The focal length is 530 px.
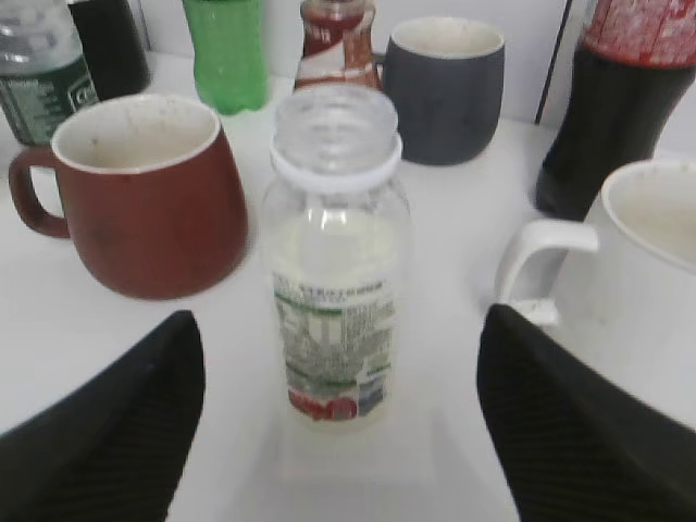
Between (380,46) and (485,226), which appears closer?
(485,226)

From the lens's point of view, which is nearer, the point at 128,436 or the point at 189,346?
the point at 128,436

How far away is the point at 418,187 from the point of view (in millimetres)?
361

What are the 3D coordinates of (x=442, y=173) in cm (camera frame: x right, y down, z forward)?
(6.4, -4.8, 37.5)

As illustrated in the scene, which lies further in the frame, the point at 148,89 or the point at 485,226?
the point at 148,89

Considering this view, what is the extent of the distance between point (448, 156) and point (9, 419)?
0.291 meters

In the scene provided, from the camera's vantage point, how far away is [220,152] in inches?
10.19

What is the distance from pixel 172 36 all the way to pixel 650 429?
556 mm

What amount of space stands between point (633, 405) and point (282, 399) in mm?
173

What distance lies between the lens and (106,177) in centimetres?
23.0

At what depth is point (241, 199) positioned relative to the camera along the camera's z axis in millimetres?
288

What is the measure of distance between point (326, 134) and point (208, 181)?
0.117 meters

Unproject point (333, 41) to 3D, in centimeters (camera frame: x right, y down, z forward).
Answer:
(-0.8, -9.4, 25.4)

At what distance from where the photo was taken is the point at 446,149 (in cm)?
37.0

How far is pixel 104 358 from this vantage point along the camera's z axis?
0.248 meters

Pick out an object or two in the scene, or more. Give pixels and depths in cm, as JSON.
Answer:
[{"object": "bottle", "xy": [337, 348], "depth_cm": 18.1}]

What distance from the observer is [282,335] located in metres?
0.191

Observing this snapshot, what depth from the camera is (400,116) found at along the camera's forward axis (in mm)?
364
